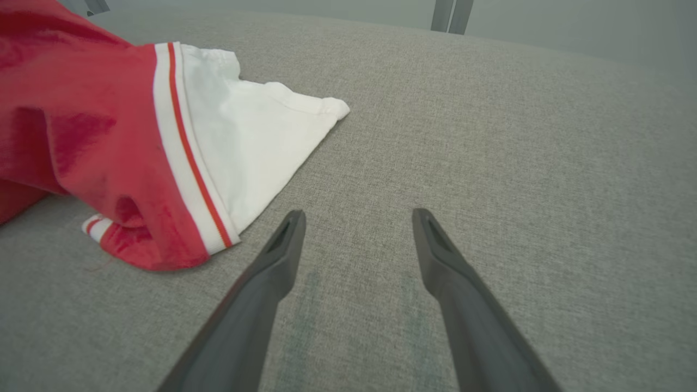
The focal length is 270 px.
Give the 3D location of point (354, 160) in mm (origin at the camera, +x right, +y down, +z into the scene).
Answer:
(5, -23, 178)

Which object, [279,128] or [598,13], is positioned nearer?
[279,128]

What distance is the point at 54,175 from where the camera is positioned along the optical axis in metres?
0.144

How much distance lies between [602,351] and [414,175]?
12.5 centimetres

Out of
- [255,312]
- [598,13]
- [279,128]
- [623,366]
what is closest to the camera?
[255,312]

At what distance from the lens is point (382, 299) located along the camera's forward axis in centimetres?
13.1

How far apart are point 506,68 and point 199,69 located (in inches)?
10.63

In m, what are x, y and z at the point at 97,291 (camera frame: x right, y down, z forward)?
(-0.135, 0.052, 0.140)

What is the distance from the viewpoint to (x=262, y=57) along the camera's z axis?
0.873 feet

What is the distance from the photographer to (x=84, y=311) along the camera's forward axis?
5.33 inches

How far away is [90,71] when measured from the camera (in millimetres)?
156

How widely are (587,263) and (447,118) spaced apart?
12.5cm

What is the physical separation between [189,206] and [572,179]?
230 mm

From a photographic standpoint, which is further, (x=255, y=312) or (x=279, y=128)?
(x=279, y=128)

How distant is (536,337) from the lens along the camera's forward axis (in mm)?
120

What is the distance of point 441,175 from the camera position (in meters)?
0.170

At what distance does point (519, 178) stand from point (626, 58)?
0.624 metres

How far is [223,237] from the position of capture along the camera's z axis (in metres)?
0.141

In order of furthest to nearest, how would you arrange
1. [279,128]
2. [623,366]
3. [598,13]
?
[598,13]
[279,128]
[623,366]

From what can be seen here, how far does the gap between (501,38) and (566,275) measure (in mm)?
609

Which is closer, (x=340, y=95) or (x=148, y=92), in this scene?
(x=148, y=92)

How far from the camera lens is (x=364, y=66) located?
251 millimetres

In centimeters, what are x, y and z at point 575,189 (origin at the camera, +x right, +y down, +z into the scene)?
(14.3, -0.4, 16.4)
